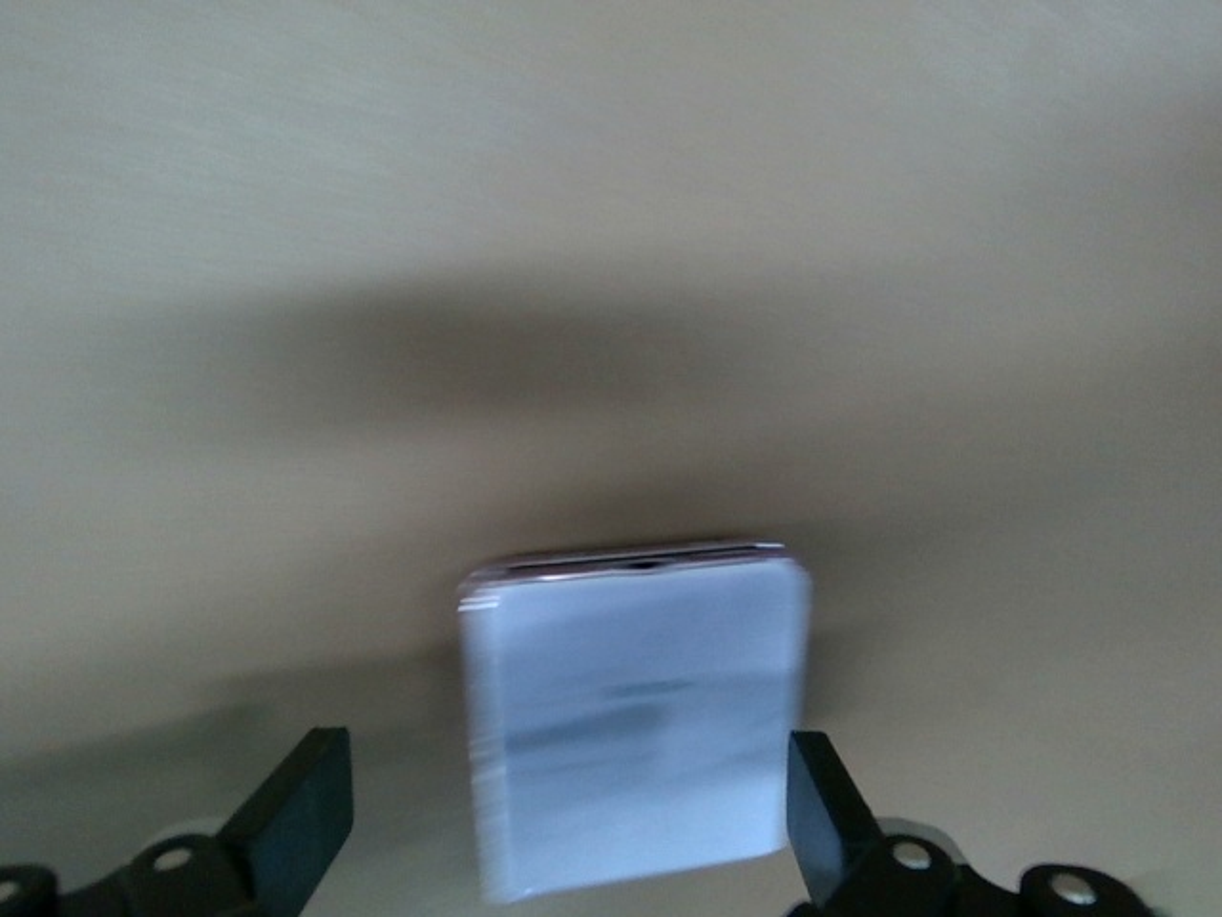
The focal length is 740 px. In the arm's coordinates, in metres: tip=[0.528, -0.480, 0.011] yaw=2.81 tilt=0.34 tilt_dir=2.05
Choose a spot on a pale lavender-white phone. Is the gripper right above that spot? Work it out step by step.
Pale lavender-white phone: pixel (640, 736)
Where the gripper would land: (570, 746)
Gap right in the picture ≈ 0.015 m
Gap up in the picture ≈ 0.002 m
Picture right, in the arm's axes = (cos(yaw), sin(yaw)) = (cos(2.81), sin(2.81)) = (-0.946, 0.326)
Picture up, in the arm's axes = (-sin(yaw), cos(yaw)) = (-0.326, -0.946)
Move = gap right × picture right + gap up × picture up = 0.015 × (-0.946, 0.326) + 0.002 × (-0.326, -0.946) = (-0.015, 0.003) m
New position = tip + move = (0.528, -0.480) + (-0.015, 0.003) = (0.513, -0.477) m
Length of the move = √((-0.015)² + 0.003²) = 0.015 m
Lined up (within 0.02 m)? 0.015 < 0.02, so yes
